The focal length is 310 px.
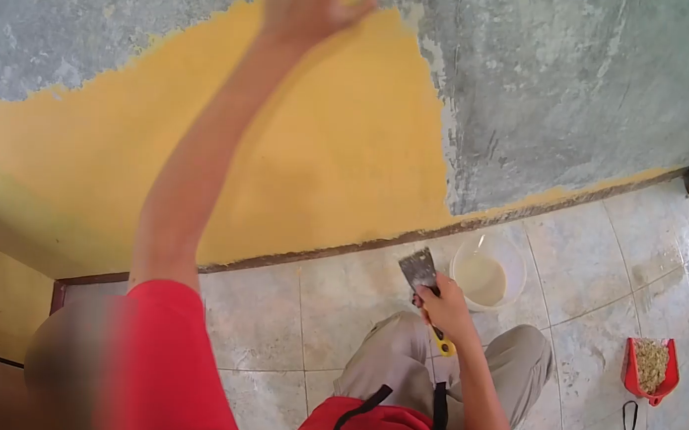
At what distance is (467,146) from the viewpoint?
563 millimetres

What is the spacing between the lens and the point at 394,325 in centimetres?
73.0

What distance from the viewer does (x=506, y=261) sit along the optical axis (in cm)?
80.7

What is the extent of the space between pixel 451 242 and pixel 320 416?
2.176ft

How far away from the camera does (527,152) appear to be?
0.591 meters

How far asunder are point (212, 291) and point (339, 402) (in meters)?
0.719

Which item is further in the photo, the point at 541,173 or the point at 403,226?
the point at 403,226

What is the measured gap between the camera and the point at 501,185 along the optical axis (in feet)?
2.337

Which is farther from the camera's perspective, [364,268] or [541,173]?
[364,268]

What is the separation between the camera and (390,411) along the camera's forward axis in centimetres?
48.5

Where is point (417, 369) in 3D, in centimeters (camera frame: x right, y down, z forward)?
(16.4, 34.9, 61.4)

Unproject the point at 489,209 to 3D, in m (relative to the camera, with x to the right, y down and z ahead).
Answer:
(0.426, -0.014, 0.830)

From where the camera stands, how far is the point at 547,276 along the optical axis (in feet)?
2.642

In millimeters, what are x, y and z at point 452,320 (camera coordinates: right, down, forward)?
(163, 161, 424)

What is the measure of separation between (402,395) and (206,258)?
2.520 feet

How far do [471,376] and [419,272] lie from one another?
20.2 cm

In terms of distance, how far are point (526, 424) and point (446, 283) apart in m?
0.663

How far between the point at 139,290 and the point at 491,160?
0.663 meters

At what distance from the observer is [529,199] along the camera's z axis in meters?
0.802

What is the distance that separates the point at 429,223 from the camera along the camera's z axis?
2.837 ft

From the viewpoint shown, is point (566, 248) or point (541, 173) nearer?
point (541, 173)
